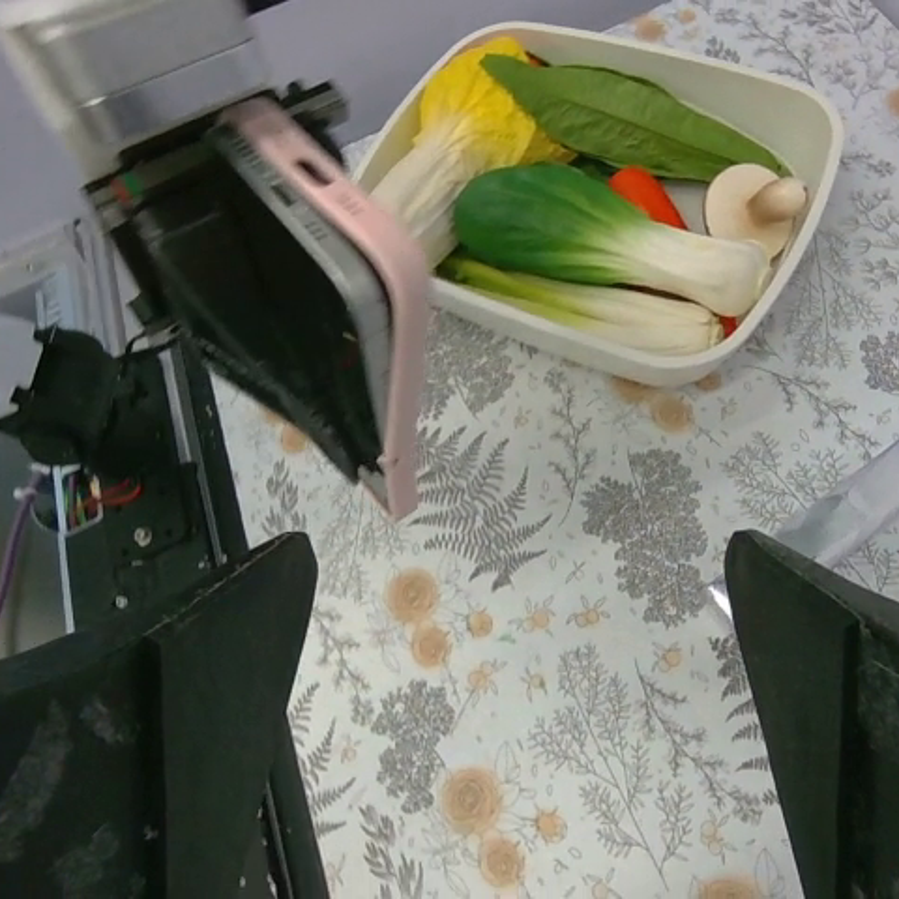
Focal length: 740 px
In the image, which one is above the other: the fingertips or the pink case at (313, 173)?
The pink case at (313, 173).
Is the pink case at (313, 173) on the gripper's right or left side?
Left.
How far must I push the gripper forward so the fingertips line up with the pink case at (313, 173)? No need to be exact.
84 millimeters.
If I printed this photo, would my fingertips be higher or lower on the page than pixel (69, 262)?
Lower.
